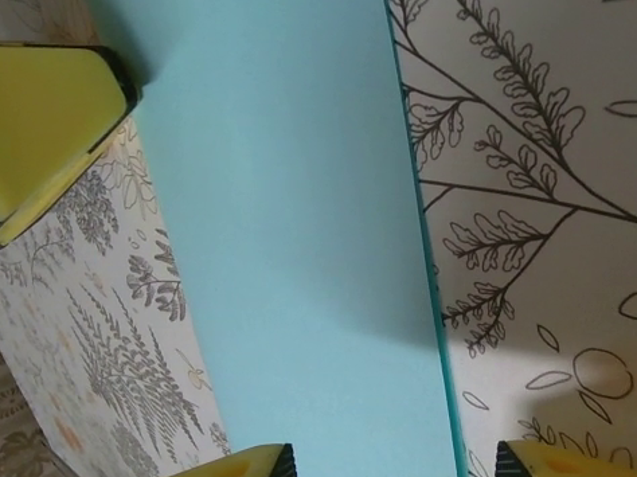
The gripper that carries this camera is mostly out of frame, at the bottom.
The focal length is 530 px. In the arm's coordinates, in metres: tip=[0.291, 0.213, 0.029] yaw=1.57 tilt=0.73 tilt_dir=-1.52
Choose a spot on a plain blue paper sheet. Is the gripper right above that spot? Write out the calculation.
Plain blue paper sheet: pixel (272, 125)
Going straight down, the gripper lands at: (456, 412)
Gap right in the picture ≈ -0.047 m
Gap up in the picture ≈ 0.051 m
Picture right, in the arm's axes = (cos(yaw), sin(yaw)) = (cos(1.57), sin(1.57)) = (0.001, 1.000)
Picture up, in the arm's axes = (-sin(yaw), cos(yaw)) = (-1.000, 0.001)
Move = gap right × picture right + gap up × picture up = -0.047 × (0.001, 1.000) + 0.051 × (-1.000, 0.001) = (-0.051, -0.047) m
New position = tip + move = (0.291, 0.213) + (-0.051, -0.047) = (0.240, 0.166) m
Distance to move = √((-0.051)² + (-0.047)²) = 0.069 m
Lined up (within 0.02 m)? 0.069 ≥ 0.02, so no
